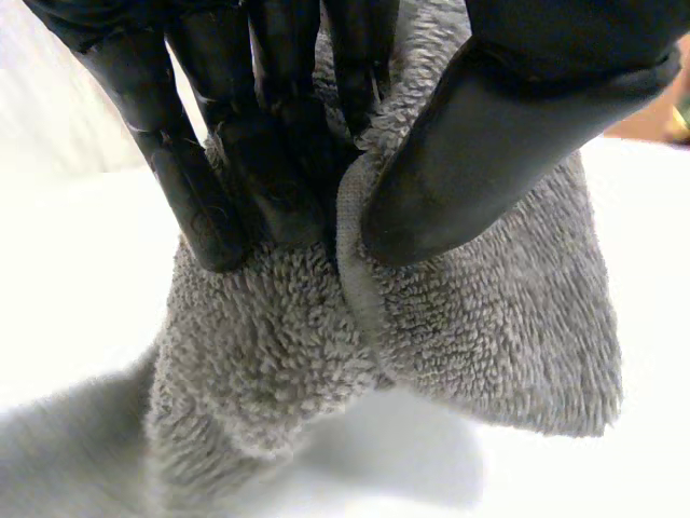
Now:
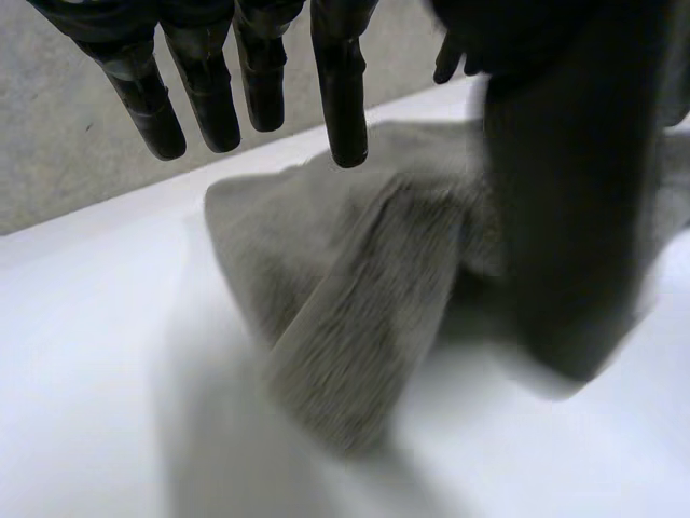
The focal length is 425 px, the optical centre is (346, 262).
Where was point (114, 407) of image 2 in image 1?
out of view
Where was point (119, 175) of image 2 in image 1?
out of view
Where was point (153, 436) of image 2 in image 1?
out of view
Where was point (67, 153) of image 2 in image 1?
out of view
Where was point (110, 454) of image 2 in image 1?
out of view
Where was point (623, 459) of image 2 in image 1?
out of view
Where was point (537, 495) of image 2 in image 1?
out of view
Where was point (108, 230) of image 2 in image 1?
out of view
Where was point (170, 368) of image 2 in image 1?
out of view
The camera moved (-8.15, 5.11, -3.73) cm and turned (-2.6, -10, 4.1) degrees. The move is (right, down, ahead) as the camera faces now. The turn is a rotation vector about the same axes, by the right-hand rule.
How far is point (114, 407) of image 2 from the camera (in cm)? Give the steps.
In image 1: out of view, so can't triangulate
Depth by eye ≈ 24.9 cm
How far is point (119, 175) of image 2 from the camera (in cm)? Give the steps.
In image 1: out of view, so can't triangulate
Depth by eye ≈ 62.1 cm
